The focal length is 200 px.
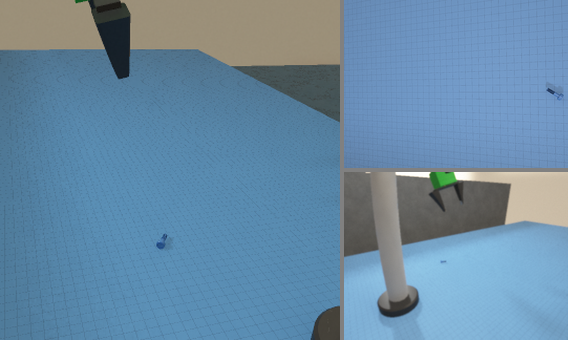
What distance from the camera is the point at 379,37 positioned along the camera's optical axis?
1.184 feet

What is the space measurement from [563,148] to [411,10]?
0.31m

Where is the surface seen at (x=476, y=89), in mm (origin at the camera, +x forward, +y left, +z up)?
(303, -31, -9)

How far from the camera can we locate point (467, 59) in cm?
30.7

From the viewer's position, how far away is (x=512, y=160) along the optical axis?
0.938 feet

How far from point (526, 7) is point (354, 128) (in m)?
0.36

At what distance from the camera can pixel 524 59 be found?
0.28 m

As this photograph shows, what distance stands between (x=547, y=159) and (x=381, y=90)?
287mm

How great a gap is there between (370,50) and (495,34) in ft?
0.74

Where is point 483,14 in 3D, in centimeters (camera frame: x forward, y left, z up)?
(29.8, -4.1, 10.5)

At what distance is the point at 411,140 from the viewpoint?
13.46 inches

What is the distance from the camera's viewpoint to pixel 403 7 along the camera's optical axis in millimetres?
344

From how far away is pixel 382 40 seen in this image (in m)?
0.36

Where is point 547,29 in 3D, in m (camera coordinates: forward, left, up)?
(0.268, -0.125, 0.075)

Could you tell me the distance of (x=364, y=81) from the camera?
1.225 feet

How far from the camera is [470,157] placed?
30.7 cm

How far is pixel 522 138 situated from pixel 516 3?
0.19m
